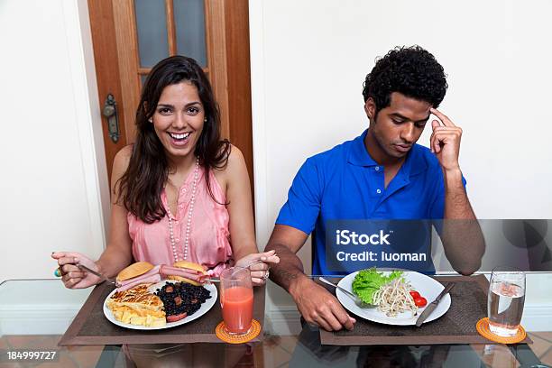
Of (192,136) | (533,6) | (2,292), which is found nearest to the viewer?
(2,292)

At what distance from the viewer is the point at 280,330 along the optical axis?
42.7 inches

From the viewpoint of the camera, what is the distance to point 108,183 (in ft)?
8.00

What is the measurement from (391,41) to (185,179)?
1.03 m

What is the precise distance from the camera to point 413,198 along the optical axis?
1624mm

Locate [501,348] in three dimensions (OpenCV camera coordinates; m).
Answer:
(0.46, 0.33, 1.01)

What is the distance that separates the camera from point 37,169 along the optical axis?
2279 millimetres

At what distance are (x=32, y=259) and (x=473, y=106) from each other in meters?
2.16

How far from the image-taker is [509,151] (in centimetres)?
220

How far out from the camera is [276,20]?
204 centimetres

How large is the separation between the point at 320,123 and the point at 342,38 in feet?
1.18

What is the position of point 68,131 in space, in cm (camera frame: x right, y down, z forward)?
(-93, -24, 222)

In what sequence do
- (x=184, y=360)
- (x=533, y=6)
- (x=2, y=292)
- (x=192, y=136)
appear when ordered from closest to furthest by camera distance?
(x=184, y=360), (x=2, y=292), (x=192, y=136), (x=533, y=6)

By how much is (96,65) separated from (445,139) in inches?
62.3

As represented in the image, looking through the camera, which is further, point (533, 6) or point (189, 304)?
point (533, 6)

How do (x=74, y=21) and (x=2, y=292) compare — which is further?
(x=74, y=21)

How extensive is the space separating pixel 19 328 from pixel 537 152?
210cm

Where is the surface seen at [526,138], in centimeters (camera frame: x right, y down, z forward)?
(110, -20, 219)

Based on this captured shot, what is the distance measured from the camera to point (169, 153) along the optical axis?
1696mm

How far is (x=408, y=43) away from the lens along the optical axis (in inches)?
81.0

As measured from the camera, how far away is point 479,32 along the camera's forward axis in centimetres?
205

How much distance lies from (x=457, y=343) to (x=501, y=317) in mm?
125

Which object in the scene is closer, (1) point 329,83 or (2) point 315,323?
(2) point 315,323
